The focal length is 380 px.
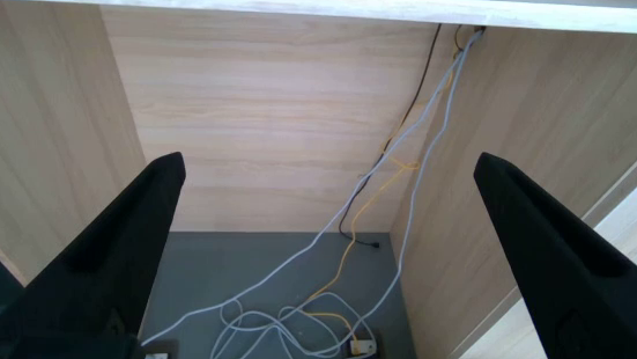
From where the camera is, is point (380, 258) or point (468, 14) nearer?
point (468, 14)

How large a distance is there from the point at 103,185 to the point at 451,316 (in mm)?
802

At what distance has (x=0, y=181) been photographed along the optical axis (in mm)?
503

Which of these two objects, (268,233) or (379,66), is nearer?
(379,66)

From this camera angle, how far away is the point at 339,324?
3.561ft

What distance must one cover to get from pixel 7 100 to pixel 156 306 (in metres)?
0.728

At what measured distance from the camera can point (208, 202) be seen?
44.92 inches

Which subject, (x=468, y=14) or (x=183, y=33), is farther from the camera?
(x=183, y=33)

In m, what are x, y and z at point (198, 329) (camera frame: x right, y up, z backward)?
(-0.328, -0.410, -1.042)

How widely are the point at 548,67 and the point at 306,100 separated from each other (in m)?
0.491

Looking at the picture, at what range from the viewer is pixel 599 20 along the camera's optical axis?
290mm

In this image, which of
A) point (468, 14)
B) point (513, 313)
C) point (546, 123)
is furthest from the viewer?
point (513, 313)

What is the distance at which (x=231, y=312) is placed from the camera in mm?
1078

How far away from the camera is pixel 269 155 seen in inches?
40.51

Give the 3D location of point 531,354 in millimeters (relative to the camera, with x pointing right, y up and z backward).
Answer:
(449, -370, -828)

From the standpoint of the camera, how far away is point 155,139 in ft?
3.162

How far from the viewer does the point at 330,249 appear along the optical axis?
48.18 inches

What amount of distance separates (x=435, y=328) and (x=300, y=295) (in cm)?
38.1

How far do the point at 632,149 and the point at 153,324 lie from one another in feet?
3.564

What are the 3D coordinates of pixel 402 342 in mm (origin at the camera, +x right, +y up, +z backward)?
(234, -452, -1077)

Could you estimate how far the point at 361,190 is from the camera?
114.3 cm

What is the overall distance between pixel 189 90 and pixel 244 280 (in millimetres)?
572

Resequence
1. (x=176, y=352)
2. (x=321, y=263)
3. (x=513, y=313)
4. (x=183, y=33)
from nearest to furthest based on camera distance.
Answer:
(x=513, y=313) < (x=183, y=33) < (x=176, y=352) < (x=321, y=263)
